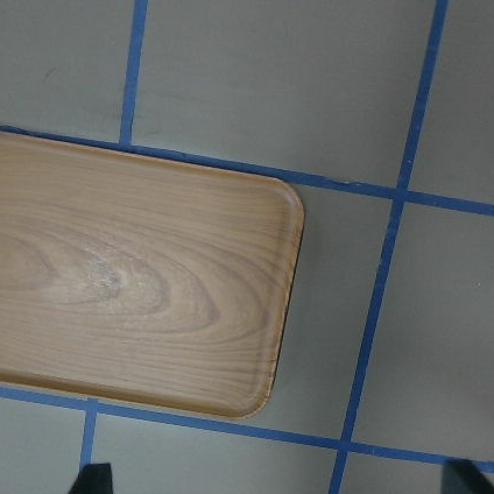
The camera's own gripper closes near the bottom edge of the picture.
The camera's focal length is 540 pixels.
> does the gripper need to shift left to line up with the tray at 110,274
Yes.
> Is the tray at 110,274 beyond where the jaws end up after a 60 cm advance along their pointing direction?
No.
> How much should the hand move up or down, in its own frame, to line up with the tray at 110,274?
Up 2.9 cm.
